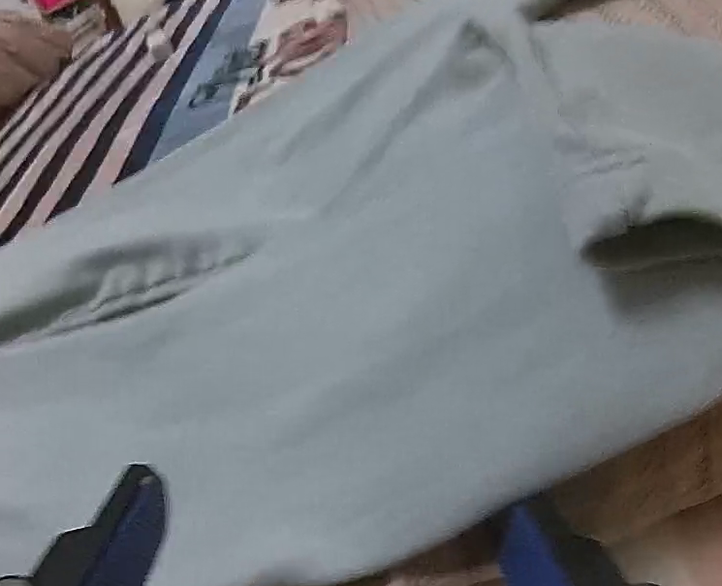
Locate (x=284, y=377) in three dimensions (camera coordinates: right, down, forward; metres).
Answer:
(-0.024, 0.026, 0.185)

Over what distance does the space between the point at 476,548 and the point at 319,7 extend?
62.4 cm

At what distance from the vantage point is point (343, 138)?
251mm

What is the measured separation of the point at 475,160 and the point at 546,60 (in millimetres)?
31

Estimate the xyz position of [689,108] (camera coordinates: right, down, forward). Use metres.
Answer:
(0.069, -0.039, 0.107)

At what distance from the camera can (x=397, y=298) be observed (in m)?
0.148

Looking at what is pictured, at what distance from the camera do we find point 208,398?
204mm

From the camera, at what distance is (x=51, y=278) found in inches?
11.61

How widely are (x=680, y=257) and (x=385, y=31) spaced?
0.730 ft

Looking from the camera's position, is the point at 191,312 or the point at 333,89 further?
the point at 333,89

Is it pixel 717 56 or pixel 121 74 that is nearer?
pixel 717 56

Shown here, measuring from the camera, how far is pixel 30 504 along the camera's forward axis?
19.6cm

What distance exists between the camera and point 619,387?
0.101 metres

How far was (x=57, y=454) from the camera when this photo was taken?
0.212m

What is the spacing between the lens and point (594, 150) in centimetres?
10.3

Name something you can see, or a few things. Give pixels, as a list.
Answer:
- pants [298, 304]

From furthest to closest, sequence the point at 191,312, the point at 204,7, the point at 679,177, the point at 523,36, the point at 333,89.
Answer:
the point at 204,7 > the point at 333,89 > the point at 191,312 > the point at 523,36 > the point at 679,177

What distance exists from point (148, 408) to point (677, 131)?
0.643ft
